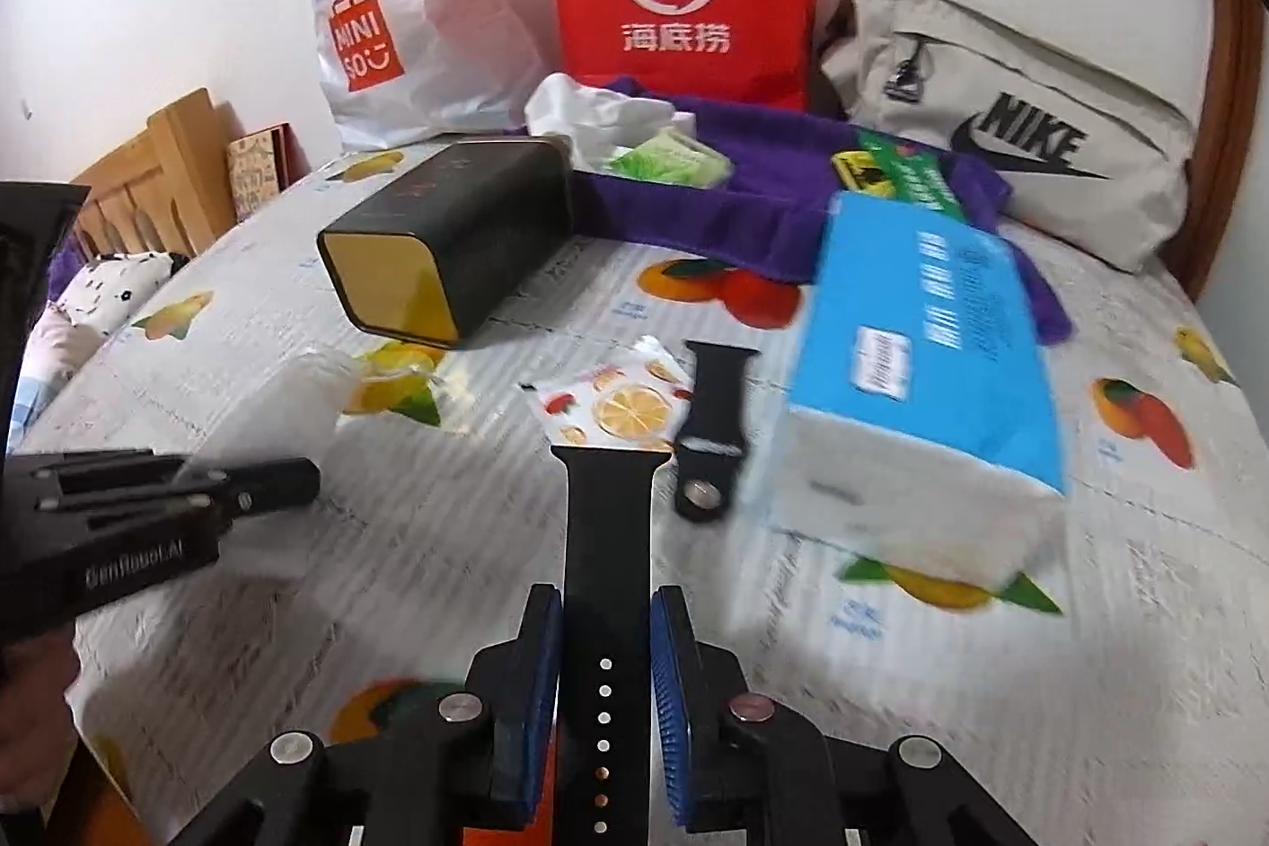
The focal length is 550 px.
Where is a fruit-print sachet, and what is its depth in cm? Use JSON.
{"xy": [622, 408], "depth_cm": 21.4}
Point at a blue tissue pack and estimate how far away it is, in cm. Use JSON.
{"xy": [928, 354], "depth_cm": 13.9}
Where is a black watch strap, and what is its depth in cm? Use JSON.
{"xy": [604, 569], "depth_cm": 12.4}
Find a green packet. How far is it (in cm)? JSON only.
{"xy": [667, 161], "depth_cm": 29.5}
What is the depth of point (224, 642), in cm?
15.7
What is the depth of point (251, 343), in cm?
27.6
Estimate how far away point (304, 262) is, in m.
0.336
